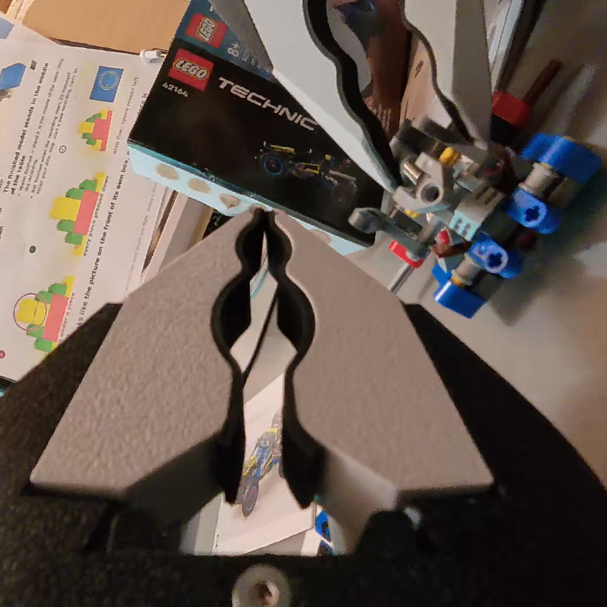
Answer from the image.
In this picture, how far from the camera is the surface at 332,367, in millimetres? 85 millimetres.
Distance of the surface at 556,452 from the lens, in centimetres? 7.4 centimetres.
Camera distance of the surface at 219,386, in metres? 0.079 metres.
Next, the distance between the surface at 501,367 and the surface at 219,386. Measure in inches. 4.3 inches.
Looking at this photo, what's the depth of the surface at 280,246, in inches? 4.8 inches.
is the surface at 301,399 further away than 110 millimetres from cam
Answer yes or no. No.
